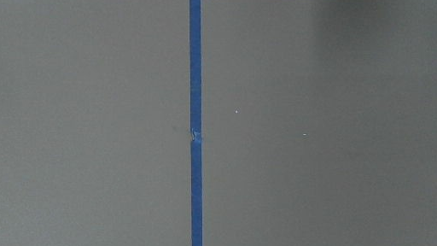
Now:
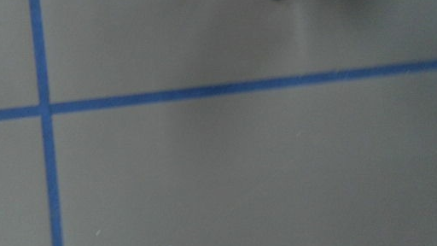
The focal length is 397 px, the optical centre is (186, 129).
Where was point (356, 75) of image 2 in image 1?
out of view
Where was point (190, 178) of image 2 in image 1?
[330, 67]
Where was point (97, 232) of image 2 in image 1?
[235, 111]
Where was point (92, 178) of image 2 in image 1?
[235, 57]
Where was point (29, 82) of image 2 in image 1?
out of view
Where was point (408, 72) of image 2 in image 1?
out of view
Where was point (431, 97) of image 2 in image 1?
out of view
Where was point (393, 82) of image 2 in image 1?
out of view
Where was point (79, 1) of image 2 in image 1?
out of view
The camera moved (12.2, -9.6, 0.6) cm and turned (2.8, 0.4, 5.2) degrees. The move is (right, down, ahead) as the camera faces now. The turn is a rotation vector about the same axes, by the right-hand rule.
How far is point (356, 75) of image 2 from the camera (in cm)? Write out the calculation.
In image 1: out of view, so can't triangulate
Depth by eye ≈ 37.7 cm
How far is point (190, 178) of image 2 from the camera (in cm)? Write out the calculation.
In image 1: (330, 67)
Lens distortion: small
Corrected for the turn = (330, 67) rotated by (-2.8, -0.4, -5.2) degrees = (321, 74)
Disparity in x = 321 − 190 = 131 px
Pixels from centre = 321 − 186 = 135 px
Depth = (focal length × move right − pixels from centre × move ahead) ÷ disparity = (397 × 12.2 − 135 × 0.6) ÷ 131 = (4843.4 − 81) ÷ 131 = 4762.4 ÷ 131 = 36.4 cm
